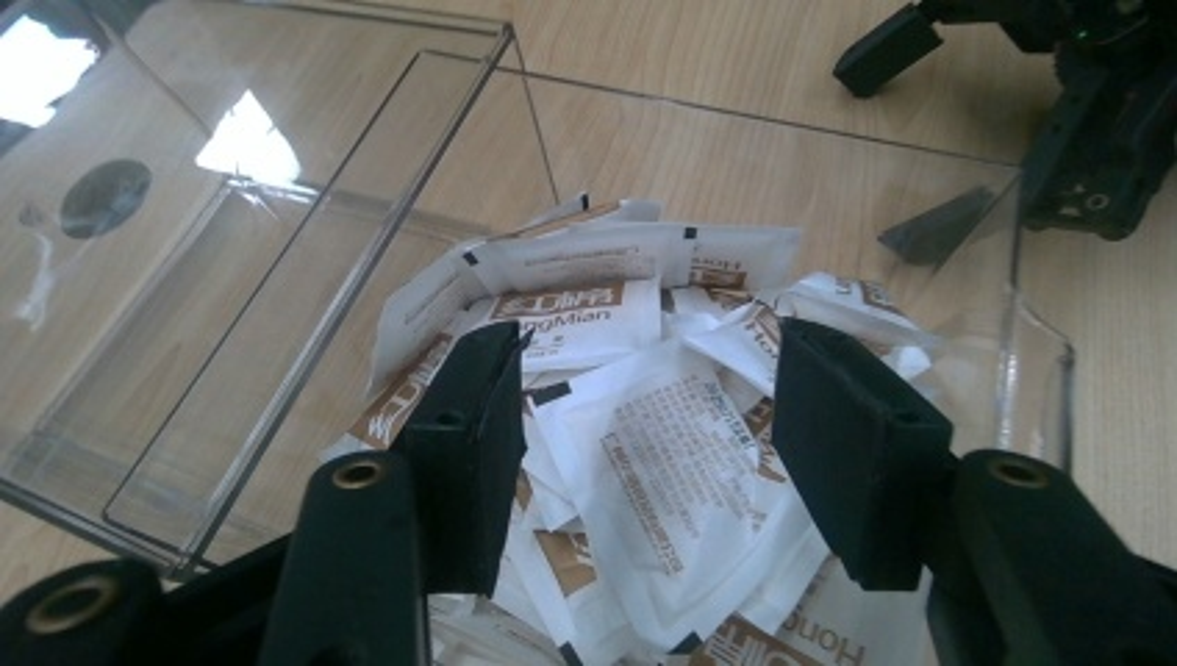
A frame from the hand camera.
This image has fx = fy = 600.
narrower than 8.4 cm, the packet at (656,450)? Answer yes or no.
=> yes
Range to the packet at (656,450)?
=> Estimated at 0.145 m.
